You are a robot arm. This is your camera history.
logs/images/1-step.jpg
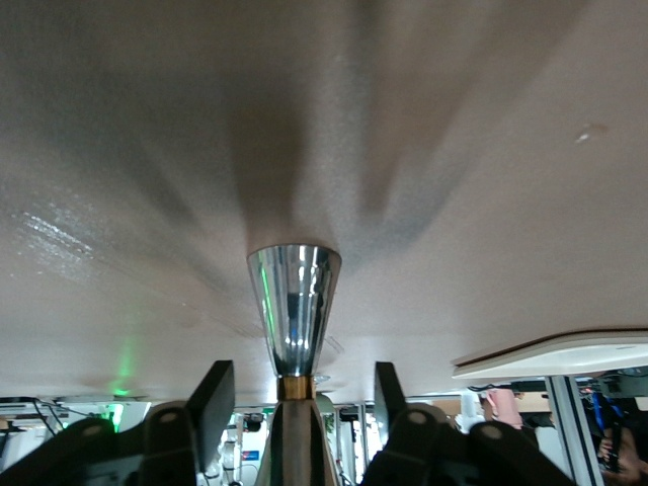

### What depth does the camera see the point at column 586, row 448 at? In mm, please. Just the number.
687

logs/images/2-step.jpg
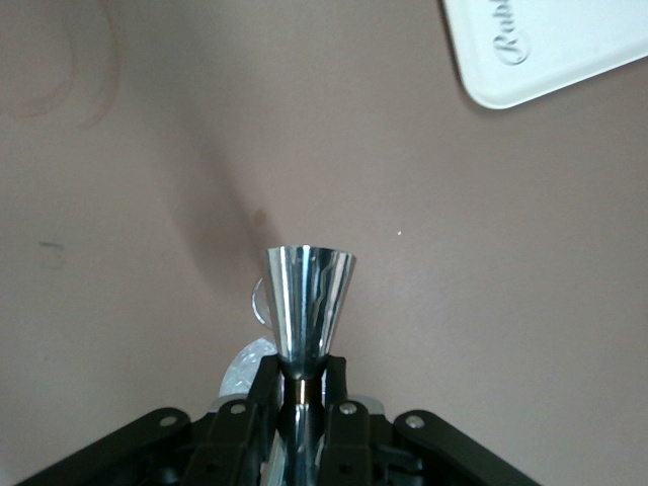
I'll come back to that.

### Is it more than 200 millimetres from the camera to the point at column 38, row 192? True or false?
true

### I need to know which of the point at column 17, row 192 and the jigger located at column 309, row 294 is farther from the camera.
point at column 17, row 192

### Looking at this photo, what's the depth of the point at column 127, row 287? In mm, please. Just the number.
366

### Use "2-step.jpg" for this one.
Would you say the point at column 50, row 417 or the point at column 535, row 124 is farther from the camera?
point at column 50, row 417

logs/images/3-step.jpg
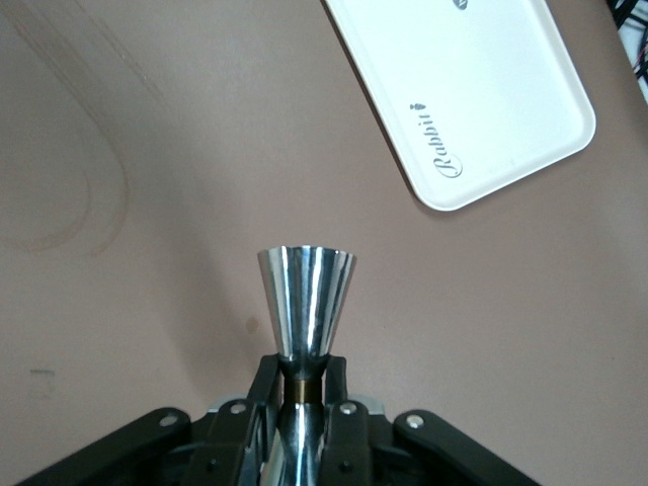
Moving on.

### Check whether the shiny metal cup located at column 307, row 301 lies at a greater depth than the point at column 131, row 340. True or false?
false

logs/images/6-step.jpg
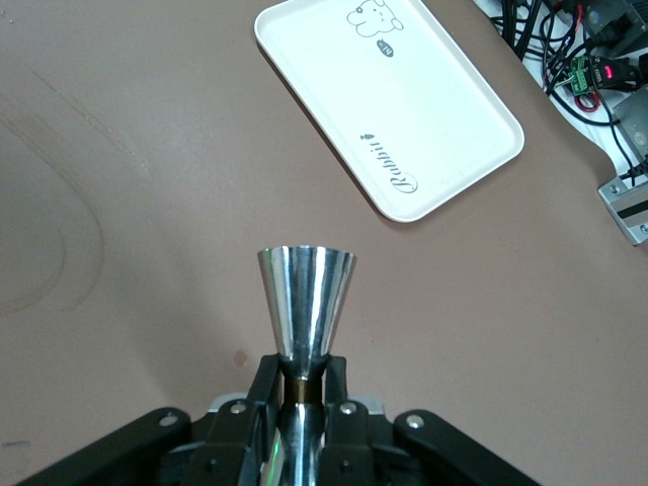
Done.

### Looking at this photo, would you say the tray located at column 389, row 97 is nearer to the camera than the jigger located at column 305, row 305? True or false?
false

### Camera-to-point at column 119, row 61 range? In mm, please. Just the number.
425

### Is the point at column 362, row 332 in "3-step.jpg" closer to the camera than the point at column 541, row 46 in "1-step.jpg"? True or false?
false

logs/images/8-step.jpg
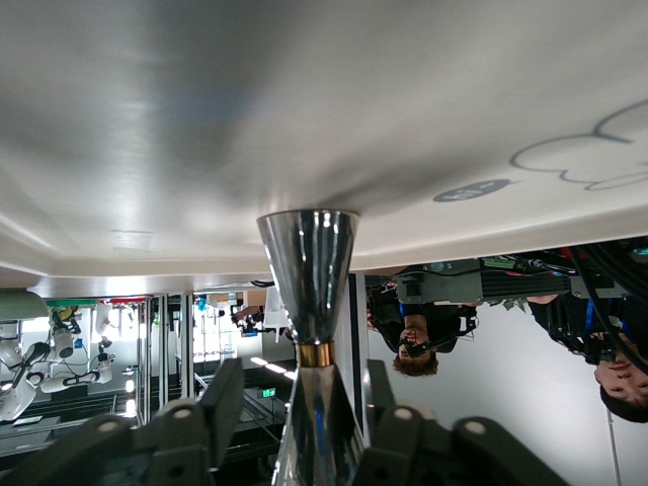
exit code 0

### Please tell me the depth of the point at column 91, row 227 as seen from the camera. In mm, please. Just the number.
147

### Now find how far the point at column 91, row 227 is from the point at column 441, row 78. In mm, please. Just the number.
141

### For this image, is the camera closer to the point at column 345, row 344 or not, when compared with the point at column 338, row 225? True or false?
false

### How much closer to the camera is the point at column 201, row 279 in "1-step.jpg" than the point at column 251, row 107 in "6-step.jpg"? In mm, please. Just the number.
249

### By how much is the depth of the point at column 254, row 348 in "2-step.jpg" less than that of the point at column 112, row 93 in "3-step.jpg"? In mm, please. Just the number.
105

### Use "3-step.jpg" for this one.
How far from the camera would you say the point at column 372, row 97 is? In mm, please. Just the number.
392

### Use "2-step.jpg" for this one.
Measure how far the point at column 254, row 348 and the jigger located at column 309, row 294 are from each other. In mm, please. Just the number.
124

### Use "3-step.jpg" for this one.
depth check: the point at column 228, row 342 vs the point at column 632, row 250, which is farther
point at column 632, row 250

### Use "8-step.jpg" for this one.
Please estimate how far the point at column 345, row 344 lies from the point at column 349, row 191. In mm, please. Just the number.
357

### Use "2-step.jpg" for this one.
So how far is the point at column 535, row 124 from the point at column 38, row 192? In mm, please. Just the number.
436

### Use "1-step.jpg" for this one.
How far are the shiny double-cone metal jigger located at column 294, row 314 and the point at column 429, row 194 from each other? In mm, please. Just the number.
69

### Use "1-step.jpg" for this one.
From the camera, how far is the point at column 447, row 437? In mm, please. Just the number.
112

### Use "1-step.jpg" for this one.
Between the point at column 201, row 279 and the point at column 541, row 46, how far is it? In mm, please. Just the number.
161

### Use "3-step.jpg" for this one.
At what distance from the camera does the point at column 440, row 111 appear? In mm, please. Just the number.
406

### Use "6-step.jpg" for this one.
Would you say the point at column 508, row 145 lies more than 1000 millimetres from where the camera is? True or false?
false

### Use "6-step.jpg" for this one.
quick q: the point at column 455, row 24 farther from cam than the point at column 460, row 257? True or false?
true

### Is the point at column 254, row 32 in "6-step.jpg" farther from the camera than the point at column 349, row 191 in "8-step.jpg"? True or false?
true

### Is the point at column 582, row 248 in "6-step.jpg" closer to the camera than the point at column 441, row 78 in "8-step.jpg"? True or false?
false

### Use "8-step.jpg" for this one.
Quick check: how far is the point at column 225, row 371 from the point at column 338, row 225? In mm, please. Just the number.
69

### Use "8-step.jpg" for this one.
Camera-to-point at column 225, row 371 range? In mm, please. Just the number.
148

